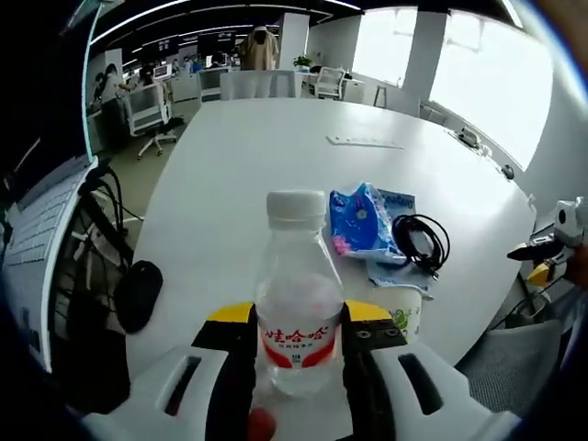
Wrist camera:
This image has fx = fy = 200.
Between point <329, 173> and the paper cup near <404, 310>, the one more in the foreground is the paper cup near <404, 310>.
Point <369, 99> appears at a camera distance of 311.2 cm.
The distance between the lens and point <184, 320> is 17.3 cm.
The z-distance from the camera to point <420, 238> is 28.4 cm.
The vector from point <369, 99> to the paper cup near <404, 310> has a length of 403.3 cm.
The z-distance from the camera to point <378, 90> is 259.8 cm.
As the crow flies, point <329, 173> to point <378, 90> is 330.9 cm.
